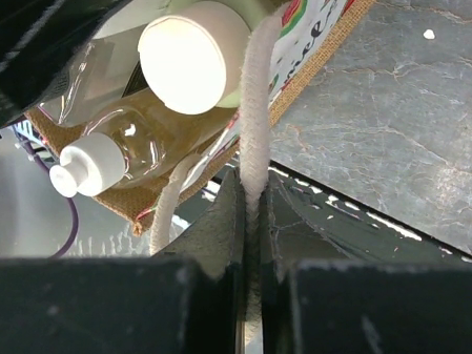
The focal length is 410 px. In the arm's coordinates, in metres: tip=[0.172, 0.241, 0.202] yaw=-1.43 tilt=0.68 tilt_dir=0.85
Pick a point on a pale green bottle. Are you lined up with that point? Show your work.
Pale green bottle: pixel (191, 58)
Spot straight below the gripper: (374, 74)
Gap right in the picture ~ -0.048 m
Gap up in the picture ~ 0.036 m
Picture right, in the arm's axes = (cos(yaw), sin(yaw)) = (cos(-1.43), sin(-1.43)) = (0.140, -0.990)
Picture up, in the arm's axes = (-sin(yaw), cos(yaw)) = (0.990, 0.140)
Move = gap right * picture right + gap up * picture up = -0.048 * (0.140, -0.990) + 0.036 * (0.990, 0.140) = (0.029, 0.053) m
Target = tip + move = (0.172, 0.241) + (0.029, 0.053) = (0.201, 0.294) m
Length of the move = sqrt(0.029**2 + 0.053**2) = 0.060 m
Lined up (within 0.02 m)? 0.060 >= 0.02, so no
